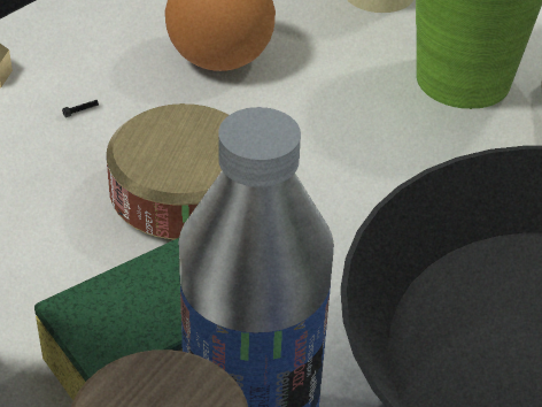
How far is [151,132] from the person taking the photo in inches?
25.99

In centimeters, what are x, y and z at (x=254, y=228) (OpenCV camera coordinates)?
(-0.6, 0.9, 43.3)

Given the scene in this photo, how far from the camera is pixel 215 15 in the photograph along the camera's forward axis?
716 millimetres

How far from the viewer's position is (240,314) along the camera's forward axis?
448 millimetres

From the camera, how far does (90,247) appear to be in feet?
2.104

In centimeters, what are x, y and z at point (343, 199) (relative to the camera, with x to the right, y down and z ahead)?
(4.2, -0.2, 67.6)

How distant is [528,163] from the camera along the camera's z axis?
2.119 ft

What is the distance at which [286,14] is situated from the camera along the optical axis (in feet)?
2.665

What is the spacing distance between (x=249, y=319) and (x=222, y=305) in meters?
0.012

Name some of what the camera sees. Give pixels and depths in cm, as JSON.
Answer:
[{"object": "can", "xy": [163, 166], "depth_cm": 64.0}, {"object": "bottle", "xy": [261, 286], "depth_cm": 44.0}]

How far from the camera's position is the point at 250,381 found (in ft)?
1.559

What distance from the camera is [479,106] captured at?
2.428 ft
